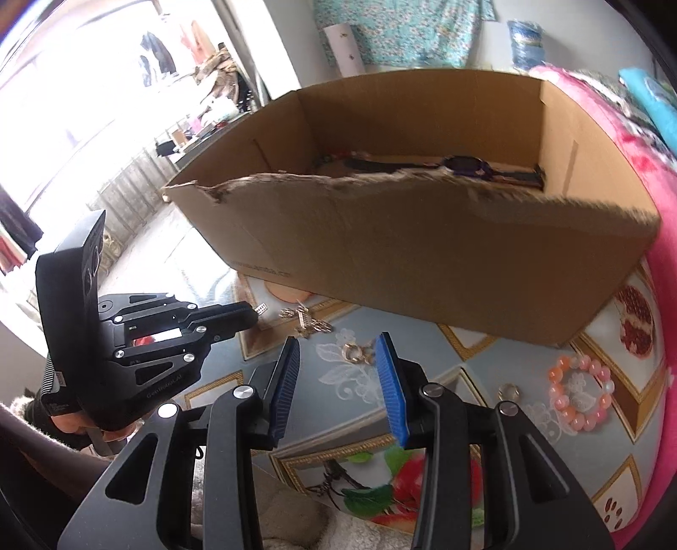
closer one (pixel x=276, y=283, pixel x=511, y=311) = Pixel x=511, y=311.
line length pixel x=239, y=78 to pixel x=198, y=149 = 82.5 cm.
pixel x=420, y=344 depth value = 16.3 cm.
depth difference (pixel x=198, y=149 farther than pixel x=274, y=246) = 102.2 cm.
